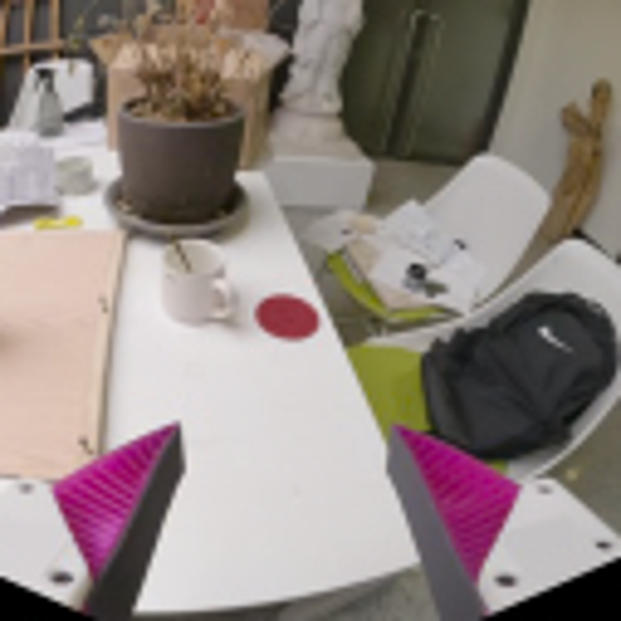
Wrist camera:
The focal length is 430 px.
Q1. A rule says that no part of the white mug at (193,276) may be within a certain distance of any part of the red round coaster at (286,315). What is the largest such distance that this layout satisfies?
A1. 3.9 cm.

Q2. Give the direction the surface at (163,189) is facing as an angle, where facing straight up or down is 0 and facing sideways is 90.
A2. 83 deg.

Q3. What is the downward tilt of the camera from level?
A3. 40 deg.

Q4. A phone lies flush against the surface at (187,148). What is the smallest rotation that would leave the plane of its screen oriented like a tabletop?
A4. 87 deg.

